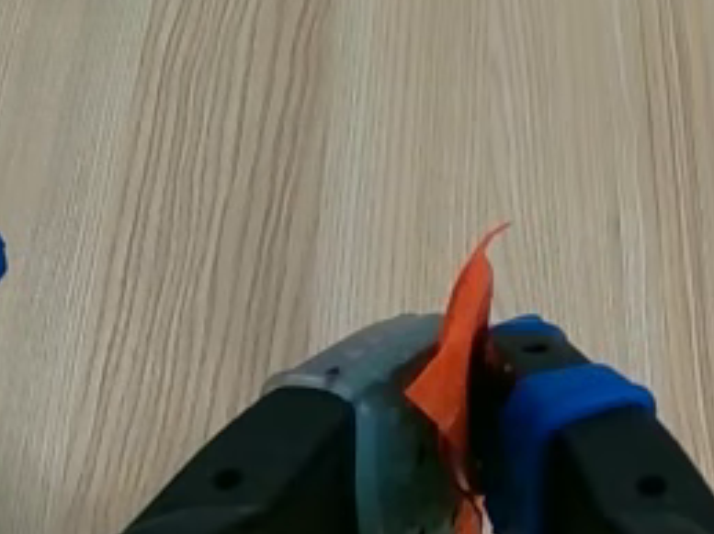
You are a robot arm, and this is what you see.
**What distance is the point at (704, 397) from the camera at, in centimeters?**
About 46.7cm

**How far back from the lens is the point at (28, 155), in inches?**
About 18.3in

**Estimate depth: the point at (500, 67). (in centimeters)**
About 53.7cm

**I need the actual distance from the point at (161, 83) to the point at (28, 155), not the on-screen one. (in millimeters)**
About 64mm

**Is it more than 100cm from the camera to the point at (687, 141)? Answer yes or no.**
No

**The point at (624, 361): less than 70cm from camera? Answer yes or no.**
Yes

